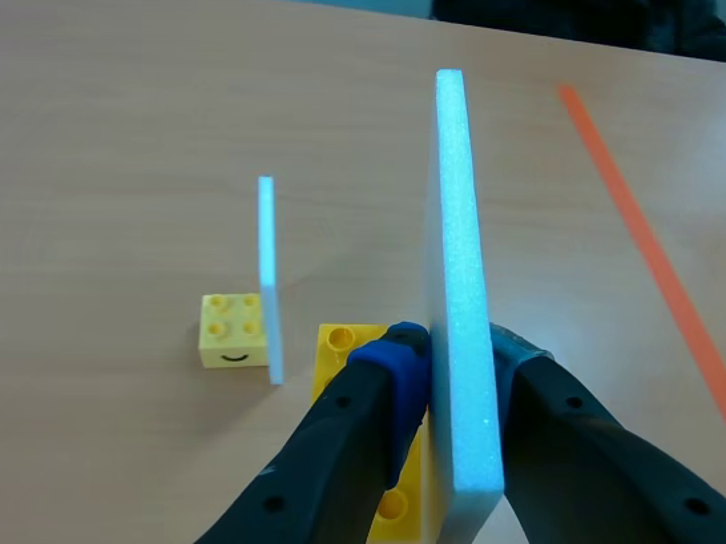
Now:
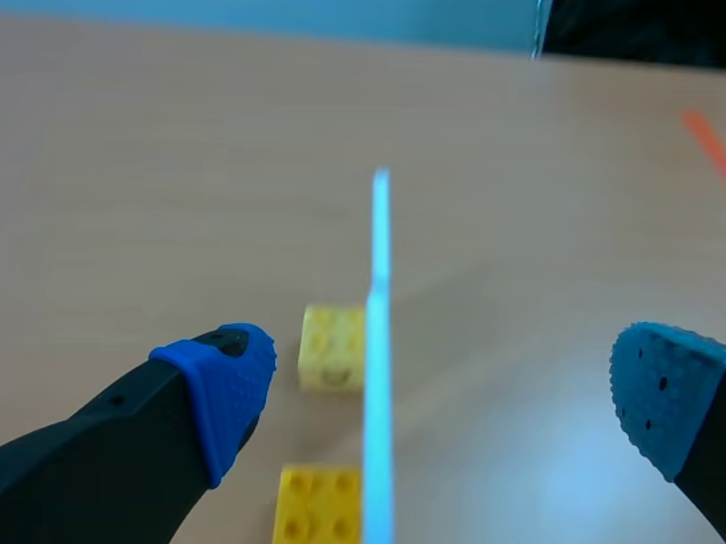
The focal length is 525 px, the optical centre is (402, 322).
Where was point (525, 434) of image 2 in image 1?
hidden
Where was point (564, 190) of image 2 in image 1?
hidden
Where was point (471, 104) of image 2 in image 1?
[360, 72]
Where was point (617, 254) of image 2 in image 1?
[491, 226]
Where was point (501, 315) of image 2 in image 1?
[387, 288]
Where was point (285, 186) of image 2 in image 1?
[175, 162]
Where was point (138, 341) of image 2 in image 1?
[36, 329]
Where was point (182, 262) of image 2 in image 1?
[74, 246]
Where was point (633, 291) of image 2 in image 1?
[502, 261]
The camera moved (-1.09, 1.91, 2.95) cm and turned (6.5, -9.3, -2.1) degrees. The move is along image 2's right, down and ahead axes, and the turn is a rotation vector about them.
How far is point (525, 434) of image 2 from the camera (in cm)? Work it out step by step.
Same point in image 1: hidden, so can't triangulate
Estimated depth ≈ 22.9 cm
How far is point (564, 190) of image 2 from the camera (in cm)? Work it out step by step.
Same point in image 1: hidden, so can't triangulate
Estimated depth ≈ 34.6 cm
